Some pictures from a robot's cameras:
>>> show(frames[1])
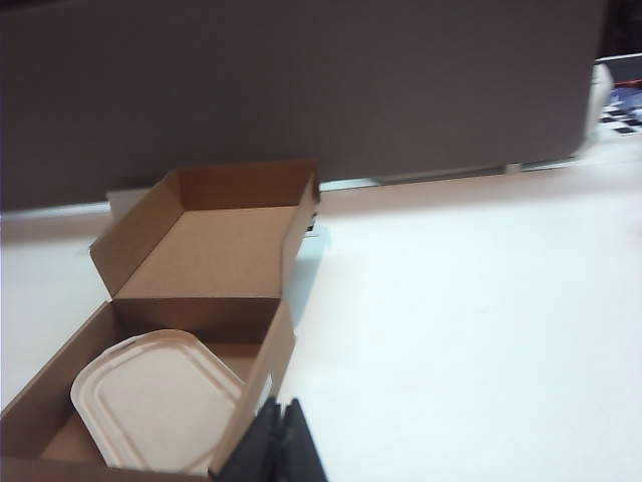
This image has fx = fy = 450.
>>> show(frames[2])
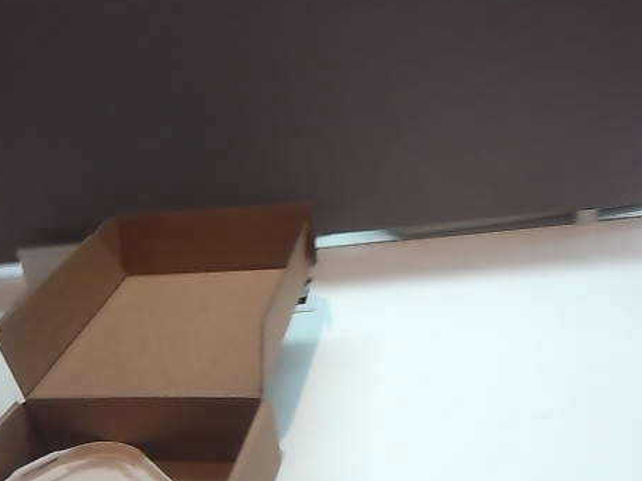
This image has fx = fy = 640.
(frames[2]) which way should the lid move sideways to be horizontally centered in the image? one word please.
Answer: right
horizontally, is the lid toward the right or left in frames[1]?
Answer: left
